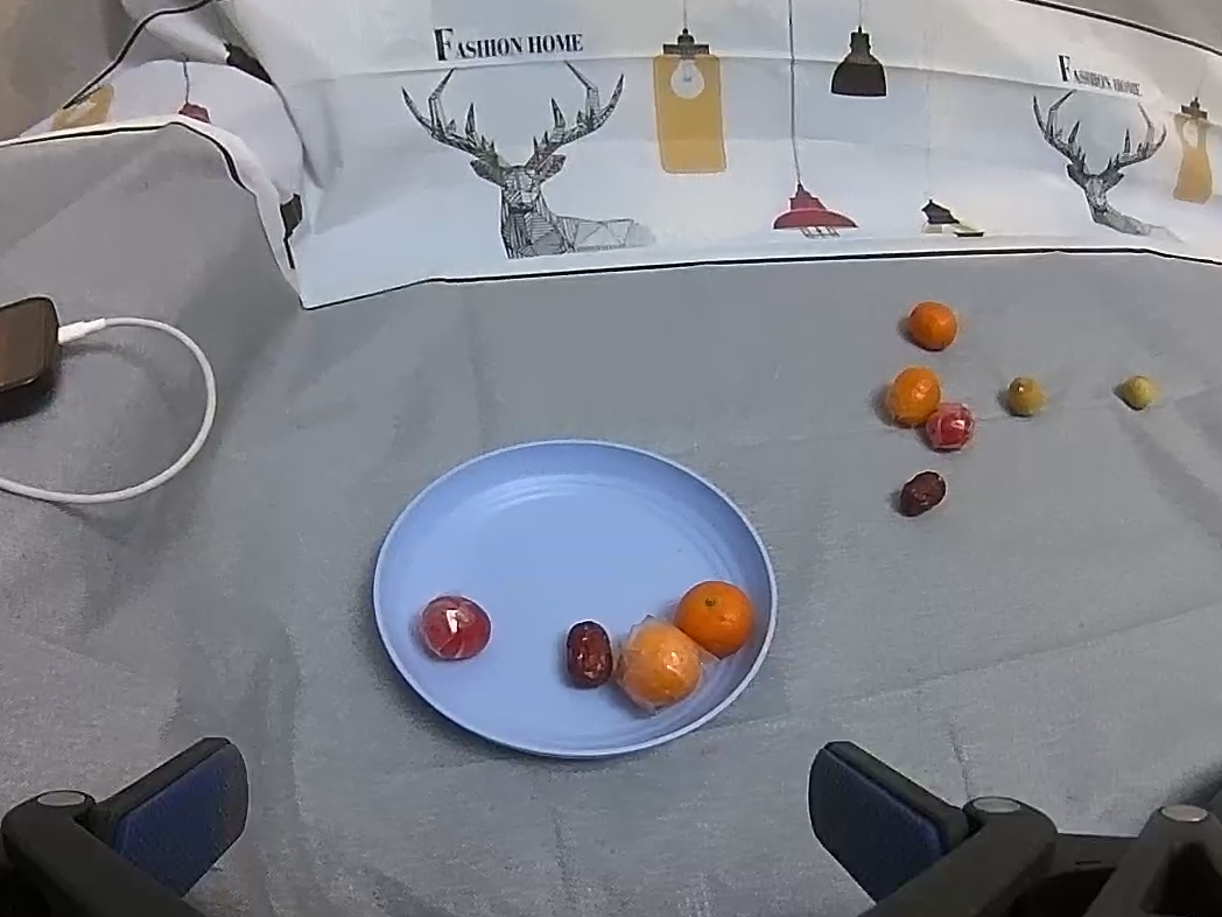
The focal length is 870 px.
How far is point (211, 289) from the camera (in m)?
0.465
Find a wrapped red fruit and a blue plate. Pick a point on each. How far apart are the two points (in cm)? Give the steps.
Wrapped red fruit: at (456, 627), depth: about 40.4 cm
Blue plate: at (575, 508), depth: about 48.1 cm
Difference in the image plane: about 8.3 cm
Depth difference = 48.1 - 40.4 = 7.7 cm
Distance = sqrt(difference in the image plane^2 + depth difference^2) = sqrt(8.3^2 + 7.7^2) = 11.3 cm
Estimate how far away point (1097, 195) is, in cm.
73.7
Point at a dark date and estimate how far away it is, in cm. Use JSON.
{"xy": [590, 656], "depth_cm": 40.3}
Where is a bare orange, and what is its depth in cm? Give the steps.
Position in the image: (715, 618)
Opposite edges: (686, 590), (749, 641)
Span in pixels = sqrt((749 - 686)^2 + (641 - 590)^2) = 81 px
True span: about 3.9 cm
Distance = focal length * true span / span in pixels = 870 * 3.9 / 81 = 41.9 cm
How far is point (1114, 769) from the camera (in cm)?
36.1
